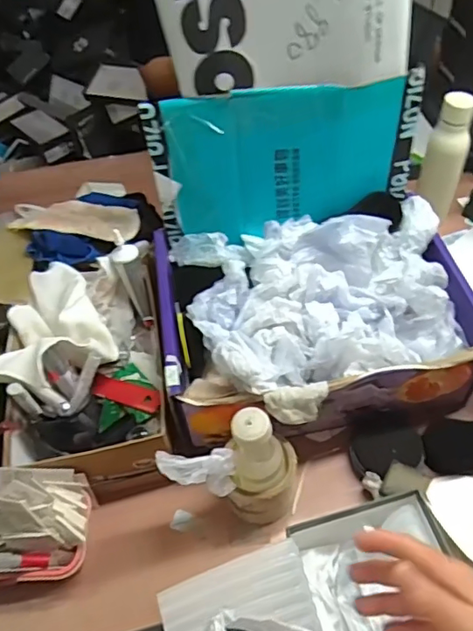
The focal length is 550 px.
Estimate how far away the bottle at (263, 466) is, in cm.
63.2
